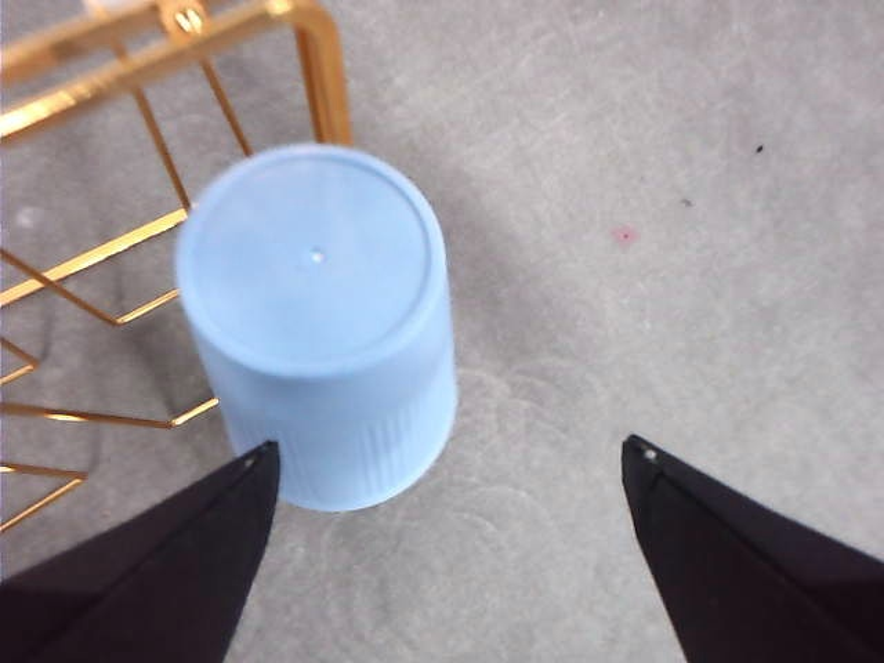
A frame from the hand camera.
| sensor-to-blue cup distance | 5 inches |
| the blue cup measured width | 2 inches |
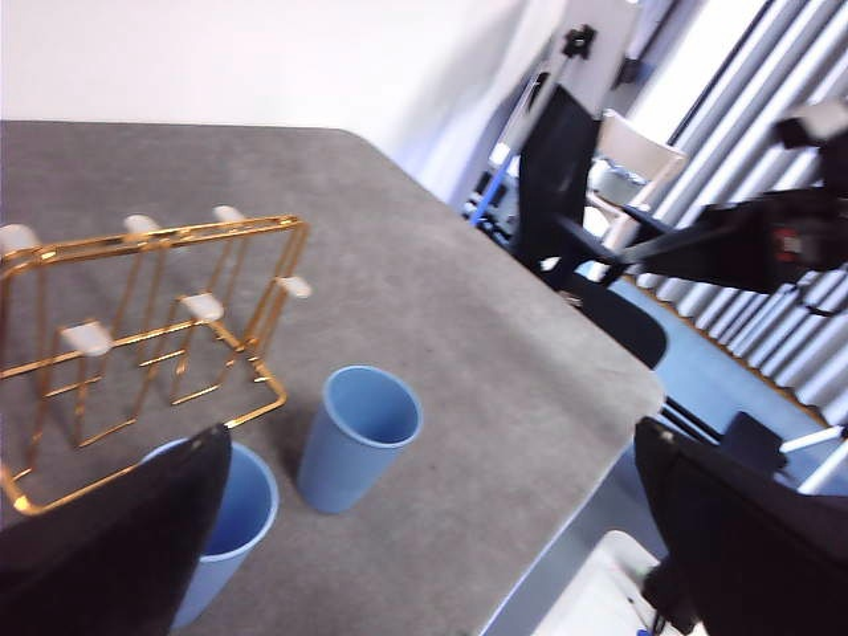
| sensor-to-blue cup @ (366,420) distance | 20 inches |
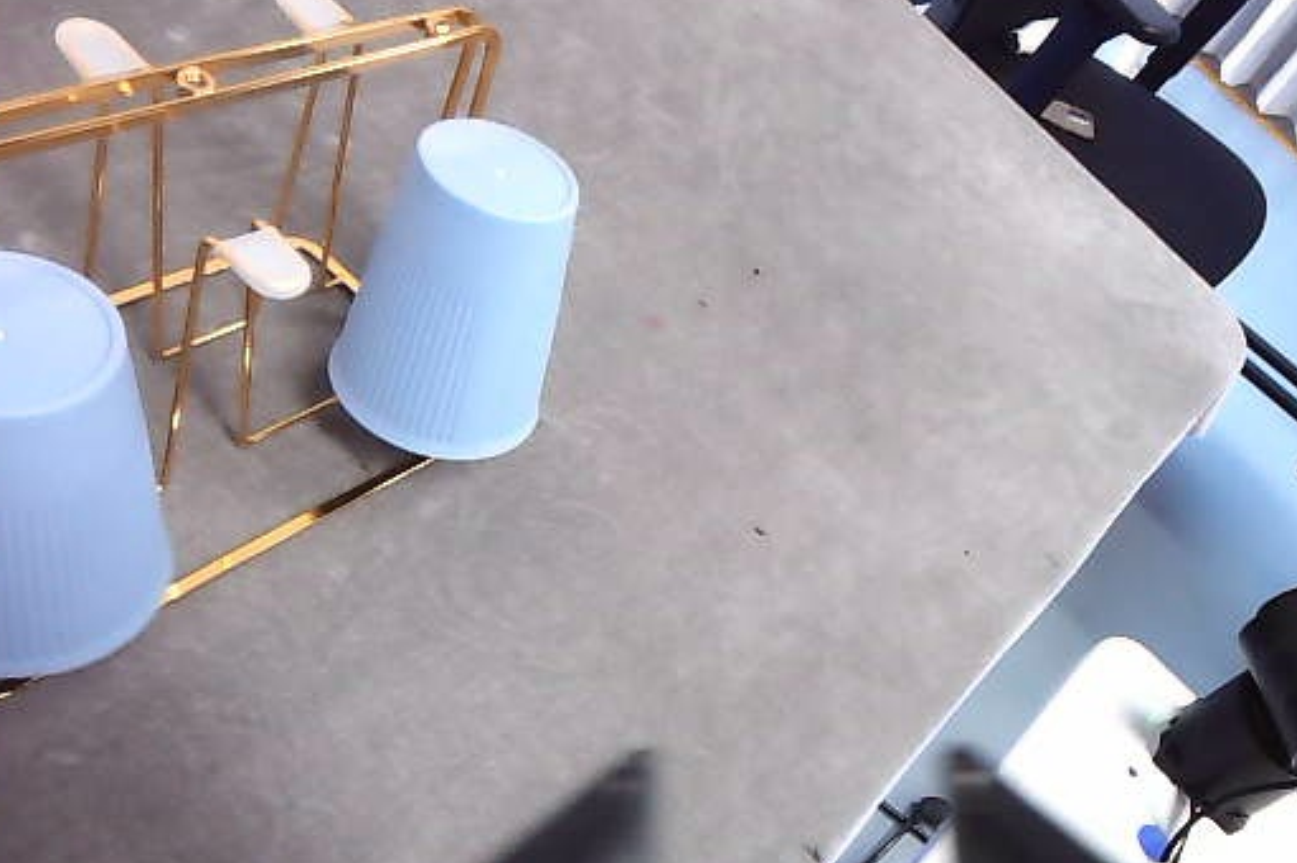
| sensor-to-ribbed blue cup @ (437,361) distance | 17 inches |
